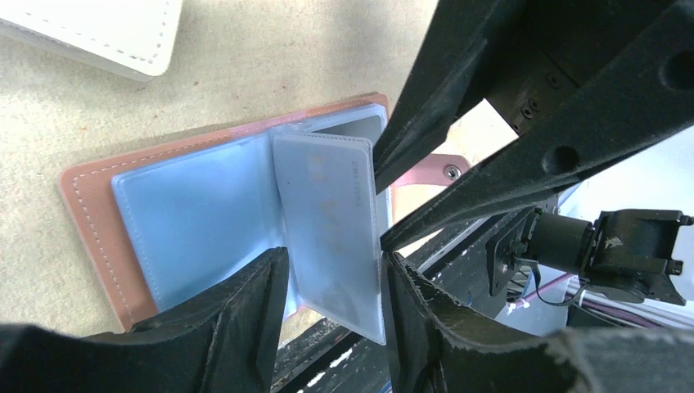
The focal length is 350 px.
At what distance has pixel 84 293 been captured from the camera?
122 millimetres

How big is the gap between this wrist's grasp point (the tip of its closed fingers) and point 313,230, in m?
0.02

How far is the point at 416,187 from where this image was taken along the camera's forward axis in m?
0.26

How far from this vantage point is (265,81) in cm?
15.4

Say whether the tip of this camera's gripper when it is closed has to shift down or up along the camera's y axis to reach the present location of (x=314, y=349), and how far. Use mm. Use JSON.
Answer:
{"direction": "down", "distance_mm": 68}

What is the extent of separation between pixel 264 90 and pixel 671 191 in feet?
2.21

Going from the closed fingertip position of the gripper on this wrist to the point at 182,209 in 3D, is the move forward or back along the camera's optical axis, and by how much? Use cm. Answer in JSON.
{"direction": "back", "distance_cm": 2.0}

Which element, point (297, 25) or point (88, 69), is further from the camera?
point (297, 25)

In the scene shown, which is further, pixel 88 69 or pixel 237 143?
pixel 237 143

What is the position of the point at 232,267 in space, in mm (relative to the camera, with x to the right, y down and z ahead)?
(-51, 30, 151)

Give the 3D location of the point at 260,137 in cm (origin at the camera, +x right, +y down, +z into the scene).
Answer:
(-3.9, -2.6, 15.1)

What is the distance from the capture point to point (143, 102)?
4.85 inches

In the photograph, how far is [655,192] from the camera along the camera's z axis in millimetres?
568

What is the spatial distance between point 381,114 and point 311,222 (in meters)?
0.07

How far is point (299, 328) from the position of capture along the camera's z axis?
0.20 meters

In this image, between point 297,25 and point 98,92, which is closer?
point 98,92

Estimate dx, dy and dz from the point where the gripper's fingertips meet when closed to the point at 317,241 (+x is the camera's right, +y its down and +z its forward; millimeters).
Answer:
(-8, -5, 13)

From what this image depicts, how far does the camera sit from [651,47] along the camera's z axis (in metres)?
0.07

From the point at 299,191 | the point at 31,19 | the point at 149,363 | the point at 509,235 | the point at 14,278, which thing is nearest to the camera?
the point at 149,363

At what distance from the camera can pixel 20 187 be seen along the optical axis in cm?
10.5

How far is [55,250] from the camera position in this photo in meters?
0.11

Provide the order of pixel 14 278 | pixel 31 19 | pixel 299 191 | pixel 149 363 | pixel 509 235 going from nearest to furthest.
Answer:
pixel 149 363
pixel 31 19
pixel 14 278
pixel 299 191
pixel 509 235

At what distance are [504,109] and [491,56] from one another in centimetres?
4.2

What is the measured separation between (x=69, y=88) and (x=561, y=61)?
0.504 ft

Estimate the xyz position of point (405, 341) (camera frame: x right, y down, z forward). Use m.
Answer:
(0.014, 0.037, 0.091)

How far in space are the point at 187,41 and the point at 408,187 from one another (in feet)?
0.54

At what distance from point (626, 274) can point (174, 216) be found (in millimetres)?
394
